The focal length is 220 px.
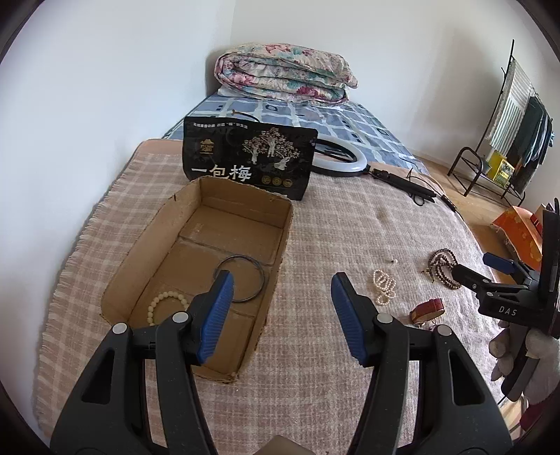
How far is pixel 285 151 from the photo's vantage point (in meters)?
0.36

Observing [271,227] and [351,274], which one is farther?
[271,227]

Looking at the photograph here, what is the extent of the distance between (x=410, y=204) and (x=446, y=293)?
265mm

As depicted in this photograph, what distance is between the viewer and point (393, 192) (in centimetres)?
51.7

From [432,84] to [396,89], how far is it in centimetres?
39.5

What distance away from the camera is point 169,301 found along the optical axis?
23.6 cm

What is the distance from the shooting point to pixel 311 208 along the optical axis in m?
0.42

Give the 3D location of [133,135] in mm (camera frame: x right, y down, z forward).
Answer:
(-384, -222, 436)

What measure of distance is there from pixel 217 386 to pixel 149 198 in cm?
34.5

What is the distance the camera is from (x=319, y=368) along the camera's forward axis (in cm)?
21.5

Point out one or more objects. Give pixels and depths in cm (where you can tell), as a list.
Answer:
- ring light (345, 154)
- black snack bag (248, 157): 37.0 cm
- clothes rack (503, 139)
- cream bead bracelet (153, 305)
- open cardboard box (168, 224): 28.6 cm
- pearl necklace (383, 285)

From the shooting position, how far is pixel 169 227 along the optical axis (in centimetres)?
29.1

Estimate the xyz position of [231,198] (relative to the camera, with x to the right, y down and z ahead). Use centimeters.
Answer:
(-8.2, -3.6, 35.0)

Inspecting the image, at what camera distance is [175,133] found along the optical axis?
617 millimetres

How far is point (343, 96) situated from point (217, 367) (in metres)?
1.25

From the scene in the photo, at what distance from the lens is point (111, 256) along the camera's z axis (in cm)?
26.2

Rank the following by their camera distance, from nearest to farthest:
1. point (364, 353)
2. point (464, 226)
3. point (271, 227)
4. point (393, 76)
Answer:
point (364, 353), point (271, 227), point (464, 226), point (393, 76)

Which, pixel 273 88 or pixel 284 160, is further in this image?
pixel 273 88
